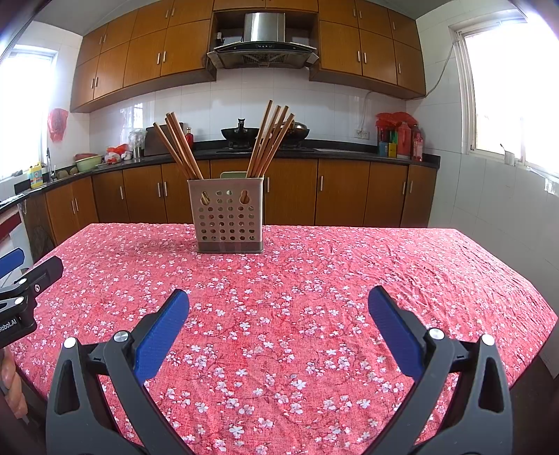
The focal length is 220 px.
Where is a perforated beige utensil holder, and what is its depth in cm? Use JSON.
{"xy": [226, 206], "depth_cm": 36.7}
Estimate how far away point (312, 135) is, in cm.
191.8
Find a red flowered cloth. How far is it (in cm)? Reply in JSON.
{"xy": [280, 361], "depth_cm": 19.3}
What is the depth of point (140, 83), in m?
1.259
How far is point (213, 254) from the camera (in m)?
0.399
